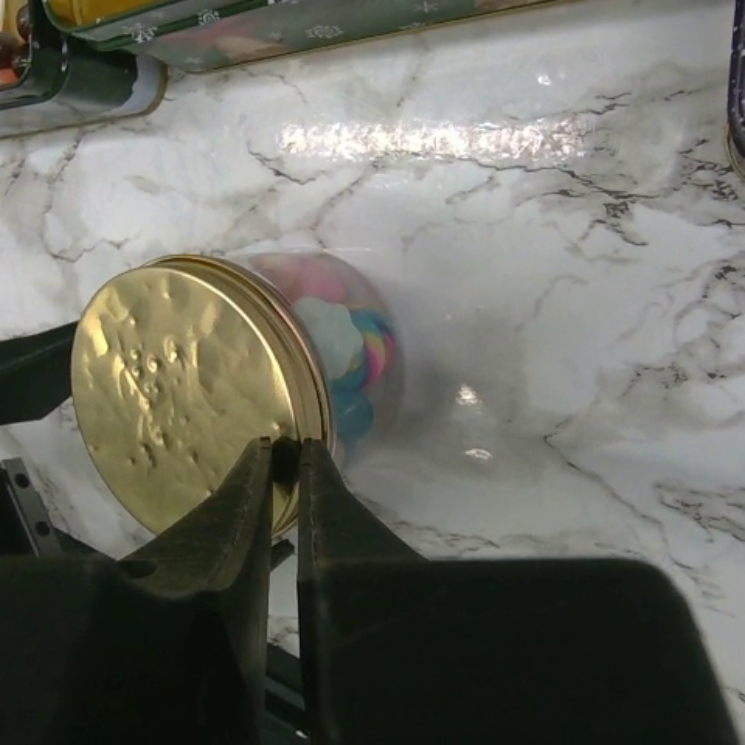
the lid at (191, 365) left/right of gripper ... Left.
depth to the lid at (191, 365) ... 15.7 cm.
